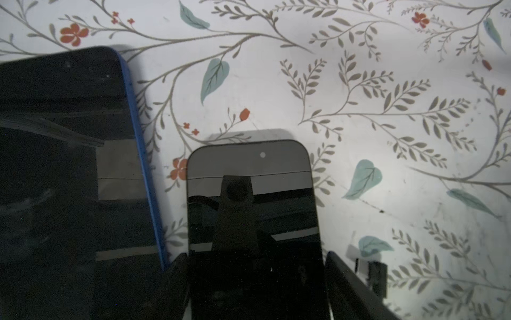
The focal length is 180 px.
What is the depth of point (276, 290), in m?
0.09
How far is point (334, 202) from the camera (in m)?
0.11
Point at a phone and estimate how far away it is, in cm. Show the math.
Location: (256, 267)
Edges: (188, 238), (318, 228)
Span in pixels = sqrt((318 - 188)^2 + (238 - 228)^2) = 130 px
True span ≈ 6.9 cm
Distance from the camera = focal length * true span / span in pixels = 180 * 6.9 / 130 = 9.6 cm
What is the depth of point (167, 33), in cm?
12.0
